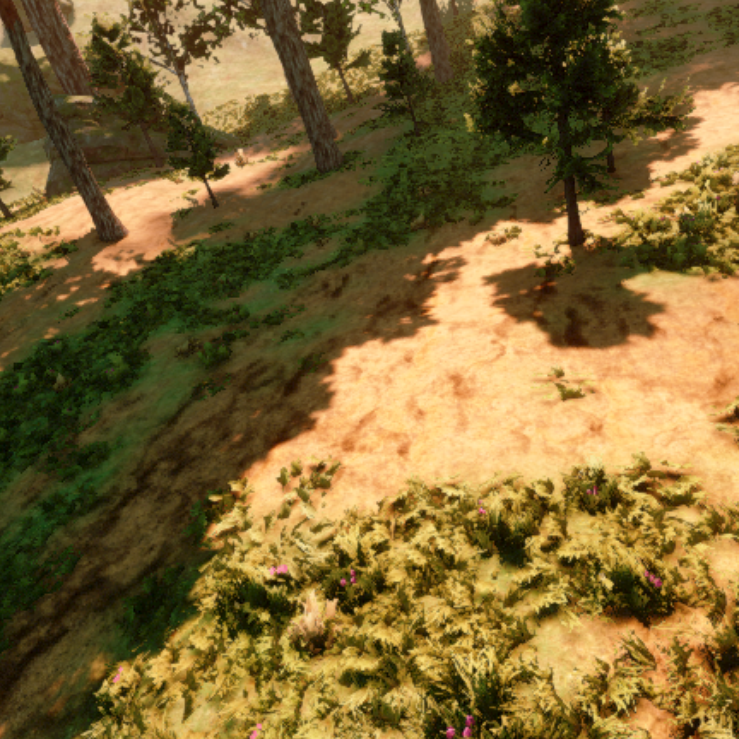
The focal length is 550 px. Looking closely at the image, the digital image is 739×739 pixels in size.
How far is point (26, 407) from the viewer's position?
1106 cm

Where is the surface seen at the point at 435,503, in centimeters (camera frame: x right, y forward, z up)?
(65, 544, -131)

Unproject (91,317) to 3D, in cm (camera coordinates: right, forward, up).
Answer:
(-708, 1391, 135)

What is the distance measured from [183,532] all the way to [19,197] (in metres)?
34.9

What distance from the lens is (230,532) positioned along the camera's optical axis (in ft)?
20.4

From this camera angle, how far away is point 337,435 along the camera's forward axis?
23.2 feet

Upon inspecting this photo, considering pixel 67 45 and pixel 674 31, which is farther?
pixel 67 45

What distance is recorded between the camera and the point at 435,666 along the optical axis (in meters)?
3.96

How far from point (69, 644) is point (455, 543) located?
4114 millimetres

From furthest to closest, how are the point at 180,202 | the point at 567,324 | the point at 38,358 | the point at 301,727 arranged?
the point at 180,202 → the point at 38,358 → the point at 567,324 → the point at 301,727

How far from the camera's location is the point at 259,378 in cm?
920

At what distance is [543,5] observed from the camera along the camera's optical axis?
25.4 feet

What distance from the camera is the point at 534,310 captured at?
867 centimetres

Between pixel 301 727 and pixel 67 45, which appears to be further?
pixel 67 45

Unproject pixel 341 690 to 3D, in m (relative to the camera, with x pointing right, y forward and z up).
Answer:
(-0.21, 4.28, -2.43)

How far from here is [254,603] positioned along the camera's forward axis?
515 cm

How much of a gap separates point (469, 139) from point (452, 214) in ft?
20.3

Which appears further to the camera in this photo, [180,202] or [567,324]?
[180,202]

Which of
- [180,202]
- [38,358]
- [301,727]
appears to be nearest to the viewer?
[301,727]

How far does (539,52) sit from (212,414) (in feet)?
73.9

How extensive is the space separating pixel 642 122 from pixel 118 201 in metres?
17.9

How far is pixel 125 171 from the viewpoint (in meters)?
26.0

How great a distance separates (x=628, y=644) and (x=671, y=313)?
17.9ft
